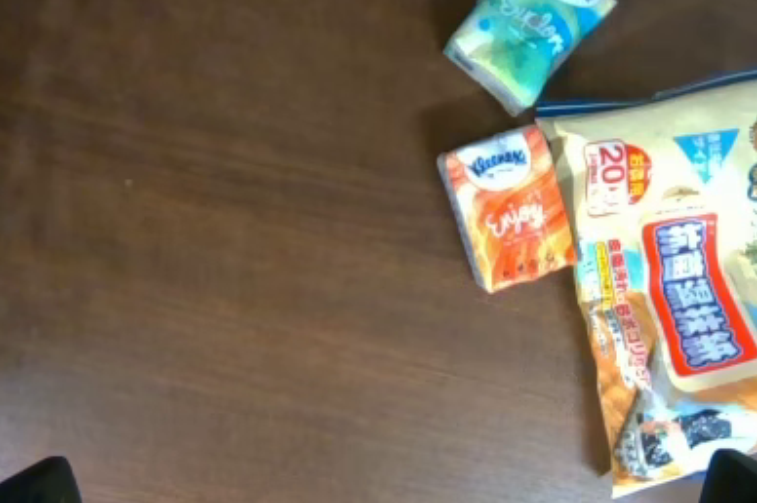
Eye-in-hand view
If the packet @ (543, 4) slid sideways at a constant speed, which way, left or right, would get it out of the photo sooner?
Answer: right
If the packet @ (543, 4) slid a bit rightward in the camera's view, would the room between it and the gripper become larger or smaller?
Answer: larger
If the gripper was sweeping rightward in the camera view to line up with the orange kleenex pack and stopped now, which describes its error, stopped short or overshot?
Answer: stopped short
